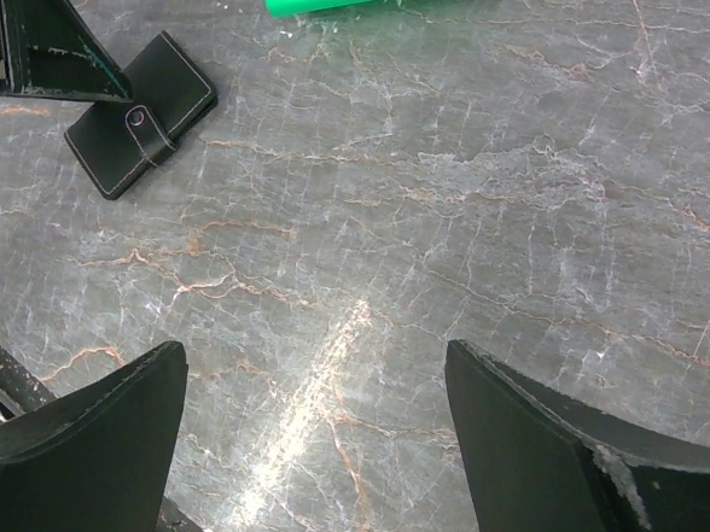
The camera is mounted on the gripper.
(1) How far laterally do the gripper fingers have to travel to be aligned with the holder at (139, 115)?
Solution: left 12.0 cm
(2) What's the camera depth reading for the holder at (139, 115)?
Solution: about 34.7 cm
